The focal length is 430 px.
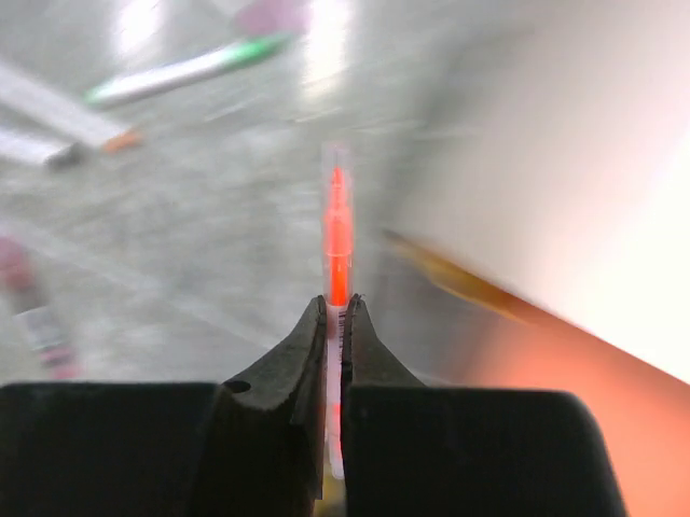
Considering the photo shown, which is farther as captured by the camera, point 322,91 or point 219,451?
point 322,91

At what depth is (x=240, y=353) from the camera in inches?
13.94

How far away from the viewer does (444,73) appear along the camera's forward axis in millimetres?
333

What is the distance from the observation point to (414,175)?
0.348 meters

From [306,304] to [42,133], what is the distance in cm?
22.4

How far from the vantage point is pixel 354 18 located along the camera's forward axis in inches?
12.17

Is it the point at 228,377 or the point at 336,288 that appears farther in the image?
the point at 228,377

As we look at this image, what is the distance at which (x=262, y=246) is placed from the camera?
0.336 meters

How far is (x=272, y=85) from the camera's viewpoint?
30.9 centimetres

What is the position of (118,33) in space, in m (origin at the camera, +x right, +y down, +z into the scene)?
(-0.158, -0.149, 0.281)

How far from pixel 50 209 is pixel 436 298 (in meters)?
0.310

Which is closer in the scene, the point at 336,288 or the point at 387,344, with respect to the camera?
the point at 336,288

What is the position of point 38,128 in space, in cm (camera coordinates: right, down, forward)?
(-21.3, -8.6, 28.4)

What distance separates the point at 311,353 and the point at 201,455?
6.4 centimetres

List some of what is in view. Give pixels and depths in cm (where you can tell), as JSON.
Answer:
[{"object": "orange drawer", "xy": [636, 420], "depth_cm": 22.6}, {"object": "pink pen", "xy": [42, 329], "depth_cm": 31.6}, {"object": "thin red pen", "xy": [336, 226]}]

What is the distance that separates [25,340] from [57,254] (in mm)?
73

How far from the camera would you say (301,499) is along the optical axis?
73mm

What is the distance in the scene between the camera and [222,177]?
0.317 m
